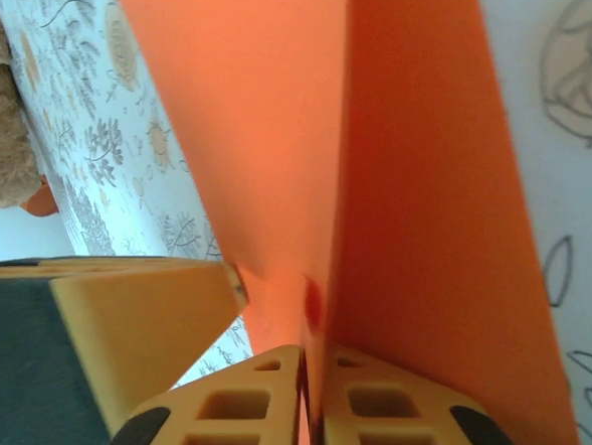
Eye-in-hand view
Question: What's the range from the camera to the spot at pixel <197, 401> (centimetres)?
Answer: ~6.7 centimetres

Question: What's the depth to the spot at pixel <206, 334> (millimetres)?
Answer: ~96 millimetres

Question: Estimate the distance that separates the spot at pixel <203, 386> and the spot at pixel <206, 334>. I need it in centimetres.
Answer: ~2.5 centimetres

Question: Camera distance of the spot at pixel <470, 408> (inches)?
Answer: ~2.5 inches

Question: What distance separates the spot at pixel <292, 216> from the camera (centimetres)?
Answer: ~9.2 centimetres

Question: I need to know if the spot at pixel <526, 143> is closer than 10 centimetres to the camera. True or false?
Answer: true

